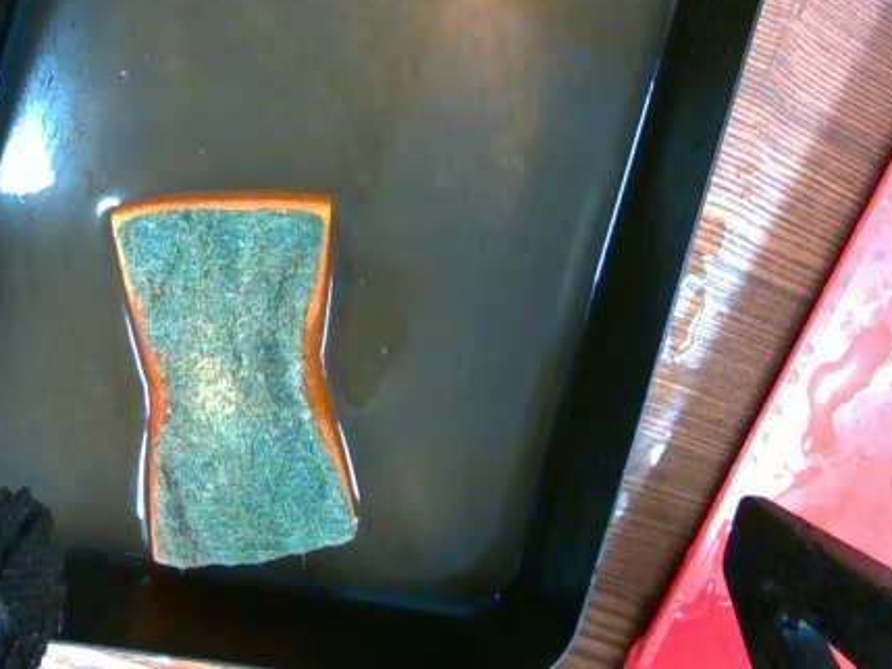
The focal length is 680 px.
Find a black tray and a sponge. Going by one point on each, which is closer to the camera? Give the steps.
Black tray: pixel (352, 607), depth ≈ 20.2 cm
Sponge: pixel (221, 254), depth ≈ 16.4 cm
Comparison: 16.4 < 20.2
Closer to the camera: sponge
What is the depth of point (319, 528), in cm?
18.3
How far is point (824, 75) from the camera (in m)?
0.23
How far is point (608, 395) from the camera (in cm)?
19.3
